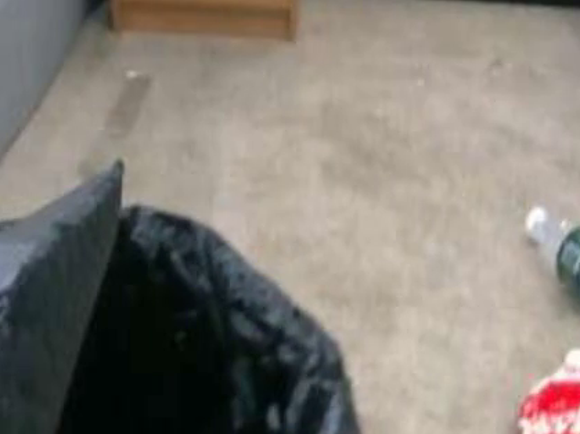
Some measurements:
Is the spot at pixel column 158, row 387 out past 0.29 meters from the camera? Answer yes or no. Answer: Yes.
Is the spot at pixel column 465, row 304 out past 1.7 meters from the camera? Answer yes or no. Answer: No.
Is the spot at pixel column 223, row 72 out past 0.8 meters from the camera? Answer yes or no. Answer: Yes.
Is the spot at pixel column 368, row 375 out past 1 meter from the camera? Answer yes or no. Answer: No.
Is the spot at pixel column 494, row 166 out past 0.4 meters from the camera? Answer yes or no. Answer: Yes.
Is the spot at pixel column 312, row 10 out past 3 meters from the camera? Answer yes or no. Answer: No.
